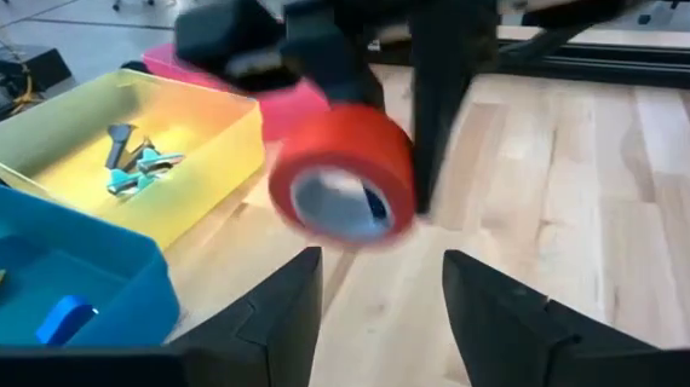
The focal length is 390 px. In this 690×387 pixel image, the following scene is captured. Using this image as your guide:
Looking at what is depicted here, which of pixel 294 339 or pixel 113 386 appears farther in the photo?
pixel 294 339

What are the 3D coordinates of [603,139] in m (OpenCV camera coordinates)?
(0.262, -0.055, 0.393)

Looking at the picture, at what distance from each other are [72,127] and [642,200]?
60.5cm

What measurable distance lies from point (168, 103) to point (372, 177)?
1.431 ft

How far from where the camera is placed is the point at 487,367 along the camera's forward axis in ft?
0.258

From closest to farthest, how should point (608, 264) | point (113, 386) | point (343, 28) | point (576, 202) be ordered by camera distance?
1. point (113, 386)
2. point (343, 28)
3. point (608, 264)
4. point (576, 202)

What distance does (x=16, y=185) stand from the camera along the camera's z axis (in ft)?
1.231

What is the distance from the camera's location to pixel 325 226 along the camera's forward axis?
0.521ft

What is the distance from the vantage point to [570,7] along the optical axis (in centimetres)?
15.6

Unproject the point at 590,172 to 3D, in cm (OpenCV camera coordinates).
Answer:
(22.7, -2.0, 36.0)

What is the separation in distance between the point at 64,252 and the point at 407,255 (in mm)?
301

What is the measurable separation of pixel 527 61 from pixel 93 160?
21.59 inches

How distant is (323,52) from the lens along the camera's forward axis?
0.144 meters

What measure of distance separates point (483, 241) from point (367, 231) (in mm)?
190

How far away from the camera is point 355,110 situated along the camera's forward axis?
5.73 inches

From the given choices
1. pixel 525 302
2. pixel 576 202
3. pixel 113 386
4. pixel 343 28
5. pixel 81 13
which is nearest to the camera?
pixel 113 386

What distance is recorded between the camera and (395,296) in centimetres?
28.3

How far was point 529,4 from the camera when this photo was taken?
14.4cm

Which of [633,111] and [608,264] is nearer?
[608,264]

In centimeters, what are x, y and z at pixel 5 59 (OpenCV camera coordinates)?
(-217.3, -85.6, 250.6)

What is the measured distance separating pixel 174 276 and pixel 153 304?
0.064 m

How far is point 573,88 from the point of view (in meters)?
0.474

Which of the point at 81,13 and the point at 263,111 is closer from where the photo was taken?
the point at 263,111
